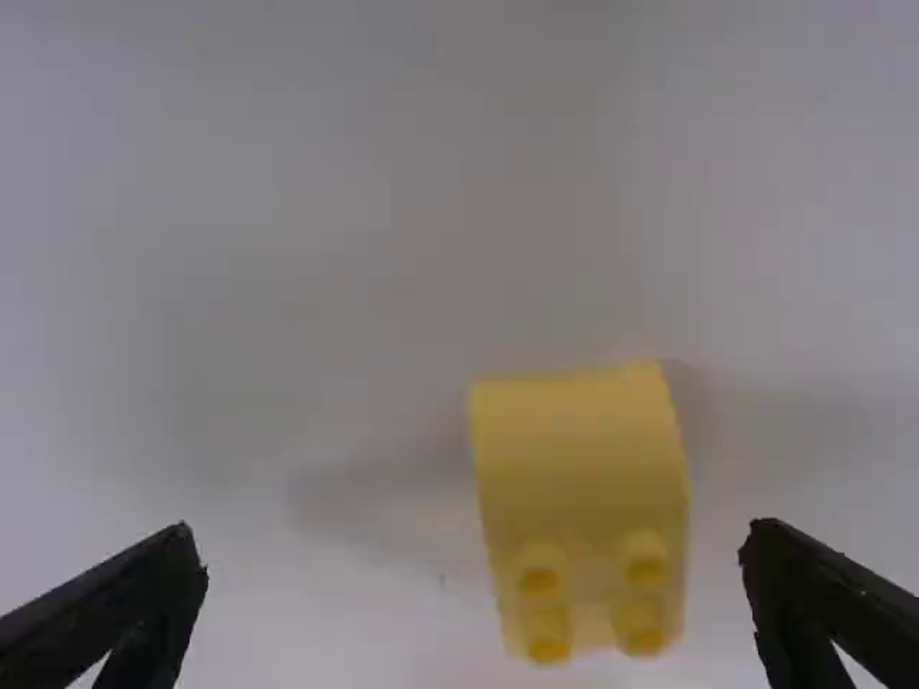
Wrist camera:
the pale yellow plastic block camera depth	9 centimetres
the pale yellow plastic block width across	3 centimetres
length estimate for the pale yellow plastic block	4 centimetres
